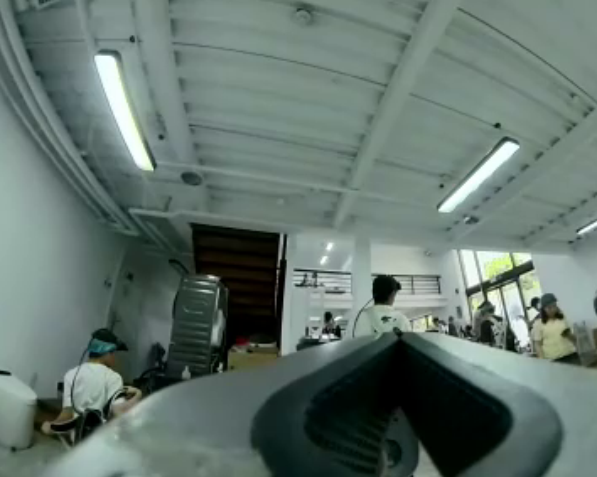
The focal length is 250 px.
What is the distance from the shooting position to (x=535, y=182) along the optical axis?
72.98 inches

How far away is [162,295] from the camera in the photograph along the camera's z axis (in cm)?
484.4

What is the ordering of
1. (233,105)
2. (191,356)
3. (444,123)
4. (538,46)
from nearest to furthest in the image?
(538,46) < (444,123) < (233,105) < (191,356)

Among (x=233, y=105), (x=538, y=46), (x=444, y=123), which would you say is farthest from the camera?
(x=233, y=105)

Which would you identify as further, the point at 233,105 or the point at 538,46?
the point at 233,105

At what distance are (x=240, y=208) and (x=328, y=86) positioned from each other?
6.568ft

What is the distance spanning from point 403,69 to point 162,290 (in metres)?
5.178

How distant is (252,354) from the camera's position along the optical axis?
8.803 feet

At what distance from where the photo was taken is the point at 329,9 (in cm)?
114.5

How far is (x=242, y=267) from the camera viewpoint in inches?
159.60

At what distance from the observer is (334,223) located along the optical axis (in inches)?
125.51

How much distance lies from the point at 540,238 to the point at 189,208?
17.716 feet

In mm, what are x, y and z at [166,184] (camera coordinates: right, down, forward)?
(-1622, -601, 3109)

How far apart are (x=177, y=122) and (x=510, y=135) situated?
2.937 m

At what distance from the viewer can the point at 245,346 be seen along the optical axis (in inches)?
115.22

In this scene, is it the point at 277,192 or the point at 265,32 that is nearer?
the point at 265,32

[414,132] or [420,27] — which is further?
[414,132]

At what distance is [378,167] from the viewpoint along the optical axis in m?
2.382

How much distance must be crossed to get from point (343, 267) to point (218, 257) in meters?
1.977

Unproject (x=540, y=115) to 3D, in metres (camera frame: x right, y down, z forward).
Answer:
(1.978, -1.045, 1.322)

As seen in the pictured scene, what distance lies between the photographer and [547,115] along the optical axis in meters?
1.294

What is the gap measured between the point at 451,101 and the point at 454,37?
53.8cm

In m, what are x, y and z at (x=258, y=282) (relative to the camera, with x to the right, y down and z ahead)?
(-0.623, 0.679, 4.150)
